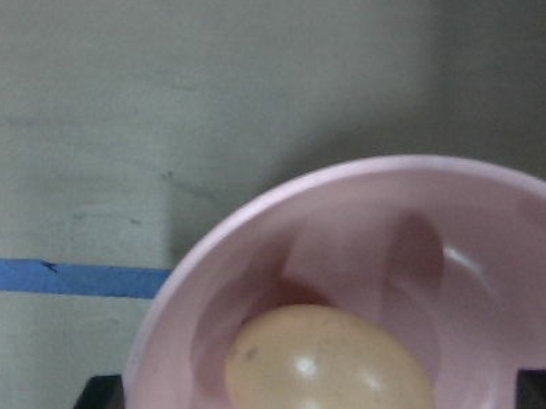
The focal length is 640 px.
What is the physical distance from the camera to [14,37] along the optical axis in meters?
0.19

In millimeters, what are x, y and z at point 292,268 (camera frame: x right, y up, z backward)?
(6, -19, -192)

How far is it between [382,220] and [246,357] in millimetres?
54

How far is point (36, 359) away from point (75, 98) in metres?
0.09

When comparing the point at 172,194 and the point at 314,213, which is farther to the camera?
the point at 172,194

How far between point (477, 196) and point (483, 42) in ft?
0.19

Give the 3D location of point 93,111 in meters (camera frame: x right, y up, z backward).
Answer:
(-0.056, 0.029, -0.196)

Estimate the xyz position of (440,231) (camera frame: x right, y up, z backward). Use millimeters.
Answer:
(48, -8, -185)

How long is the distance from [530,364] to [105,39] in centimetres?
15.8

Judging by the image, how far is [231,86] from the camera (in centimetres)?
19.3

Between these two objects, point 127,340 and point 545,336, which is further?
point 127,340

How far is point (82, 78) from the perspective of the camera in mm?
195

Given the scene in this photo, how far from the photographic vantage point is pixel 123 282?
20.5 centimetres

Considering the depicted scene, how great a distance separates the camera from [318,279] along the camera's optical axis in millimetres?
194

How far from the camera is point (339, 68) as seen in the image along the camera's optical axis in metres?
0.19

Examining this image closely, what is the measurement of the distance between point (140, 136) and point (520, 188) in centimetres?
11.3

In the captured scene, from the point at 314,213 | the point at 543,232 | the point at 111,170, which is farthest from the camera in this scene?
the point at 111,170

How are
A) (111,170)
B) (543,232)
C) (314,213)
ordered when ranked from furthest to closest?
1. (111,170)
2. (314,213)
3. (543,232)

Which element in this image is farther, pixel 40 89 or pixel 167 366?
pixel 40 89

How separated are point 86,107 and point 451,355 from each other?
0.441 feet

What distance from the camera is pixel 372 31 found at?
188 millimetres

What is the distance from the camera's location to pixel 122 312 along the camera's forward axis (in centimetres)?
20.6

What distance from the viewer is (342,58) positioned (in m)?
0.19
